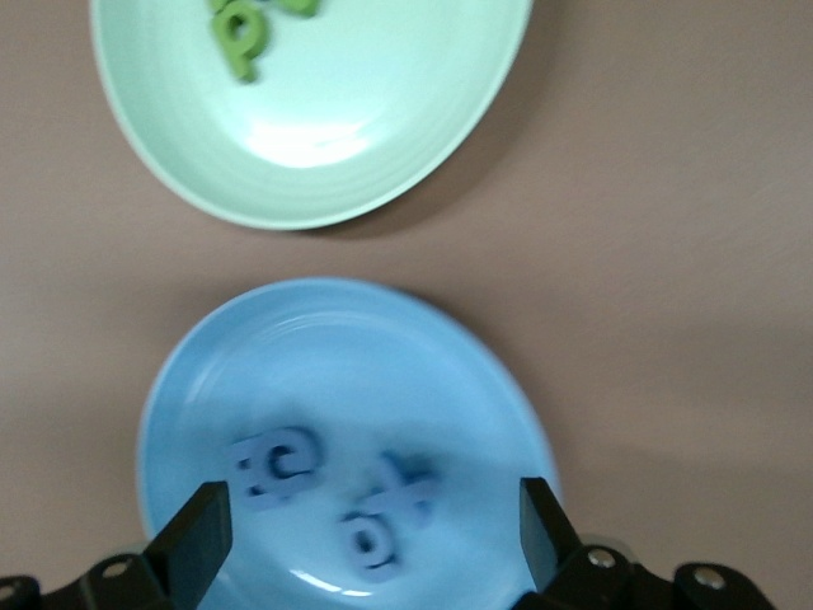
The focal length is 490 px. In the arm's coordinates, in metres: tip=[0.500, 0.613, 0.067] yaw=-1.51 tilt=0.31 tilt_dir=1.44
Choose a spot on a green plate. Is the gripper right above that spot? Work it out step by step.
Green plate: pixel (369, 89)
Spot straight below the gripper: (424, 431)
Offset right in the picture ≈ -0.024 m
Offset up in the picture ≈ 0.154 m
Picture right, in the arm's axes = (cos(yaw), sin(yaw)) = (cos(-1.51), sin(-1.51)) = (0.061, -0.998)
Picture up, in the arm's axes = (-sin(yaw), cos(yaw)) = (0.998, 0.061)
Move = offset right * picture right + offset up * picture up = -0.024 * (0.061, -0.998) + 0.154 * (0.998, 0.061) = (0.152, 0.033) m
Goal = tip + move = (0.500, 0.613) + (0.152, 0.033) = (0.652, 0.646) m
Distance to move = sqrt(0.152^2 + 0.033^2) = 0.156 m
Lined up (within 0.02 m)? 0.156 >= 0.02, so no
